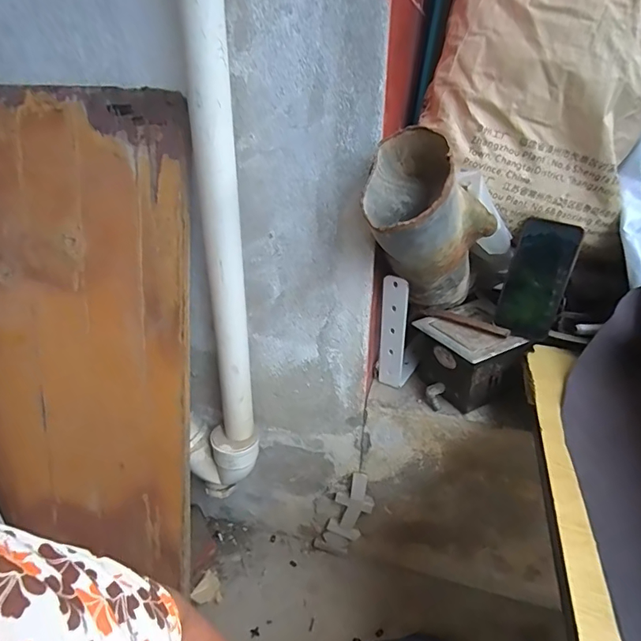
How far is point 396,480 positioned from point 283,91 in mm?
630

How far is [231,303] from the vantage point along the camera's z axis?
625 mm

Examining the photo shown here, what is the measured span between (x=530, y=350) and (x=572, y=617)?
1.253ft

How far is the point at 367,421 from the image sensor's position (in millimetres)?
726

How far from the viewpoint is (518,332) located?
64.2cm

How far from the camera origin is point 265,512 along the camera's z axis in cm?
93.6

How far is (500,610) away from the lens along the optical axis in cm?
81.4

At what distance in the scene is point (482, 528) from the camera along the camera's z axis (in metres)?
0.78

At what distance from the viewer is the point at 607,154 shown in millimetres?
576

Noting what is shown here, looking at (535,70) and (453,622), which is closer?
(535,70)

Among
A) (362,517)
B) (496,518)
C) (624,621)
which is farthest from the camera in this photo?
(362,517)

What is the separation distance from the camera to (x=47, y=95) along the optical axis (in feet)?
1.89

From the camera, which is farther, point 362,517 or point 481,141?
point 362,517

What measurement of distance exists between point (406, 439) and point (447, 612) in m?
0.37

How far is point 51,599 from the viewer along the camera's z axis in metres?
0.18

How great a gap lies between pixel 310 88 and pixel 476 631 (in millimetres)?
924

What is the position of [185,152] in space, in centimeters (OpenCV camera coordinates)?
(-16.6, -20.6, 54.1)

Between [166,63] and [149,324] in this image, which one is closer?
[166,63]

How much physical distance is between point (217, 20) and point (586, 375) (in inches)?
24.02

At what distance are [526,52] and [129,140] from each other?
1.692 ft

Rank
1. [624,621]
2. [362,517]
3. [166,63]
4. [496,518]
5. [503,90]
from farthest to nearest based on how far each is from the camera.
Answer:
1. [362,517]
2. [496,518]
3. [503,90]
4. [166,63]
5. [624,621]

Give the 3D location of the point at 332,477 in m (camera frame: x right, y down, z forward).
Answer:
(0.023, 0.290, 0.810)

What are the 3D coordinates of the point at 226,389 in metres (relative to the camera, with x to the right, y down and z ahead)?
(-0.148, 0.109, 0.692)
